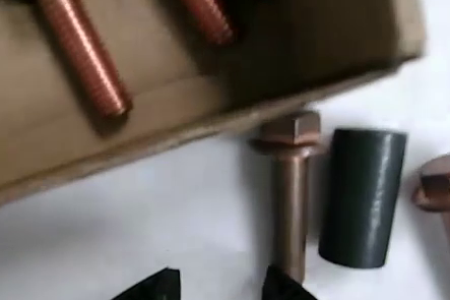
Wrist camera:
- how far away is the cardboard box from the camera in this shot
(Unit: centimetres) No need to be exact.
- 12 centimeters
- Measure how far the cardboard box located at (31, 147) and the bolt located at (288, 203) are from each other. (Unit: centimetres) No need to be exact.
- 7 centimeters
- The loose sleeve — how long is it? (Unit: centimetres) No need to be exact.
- 3 centimeters
